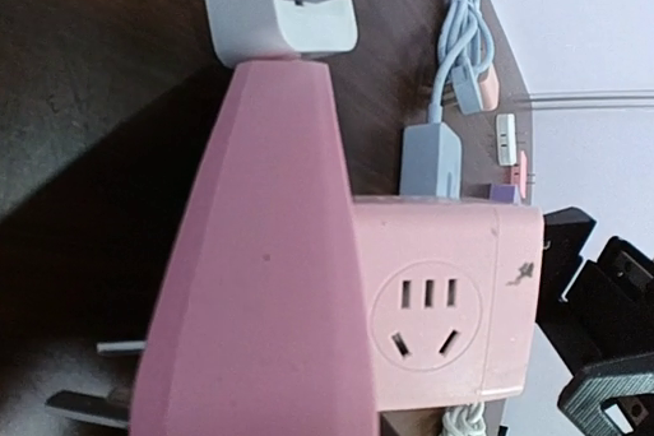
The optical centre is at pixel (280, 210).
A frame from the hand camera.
how far is the adapter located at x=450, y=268 from the camera along each axis (x right, y down, z forward)? give three numbers in inches.
(1.7, 0.6, 4.0)

